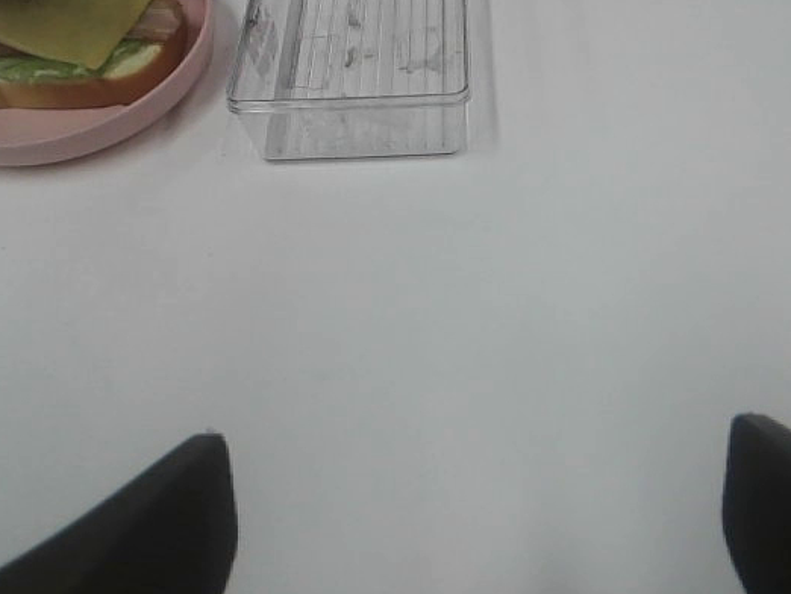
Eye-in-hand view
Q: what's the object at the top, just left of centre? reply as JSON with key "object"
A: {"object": "clear plastic container"}
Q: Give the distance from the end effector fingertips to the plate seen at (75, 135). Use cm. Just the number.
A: 39.0
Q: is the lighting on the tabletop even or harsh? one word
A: Even
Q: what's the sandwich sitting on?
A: a pink plate
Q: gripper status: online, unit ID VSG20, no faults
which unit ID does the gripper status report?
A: The gripper reports unit ID VSG20.
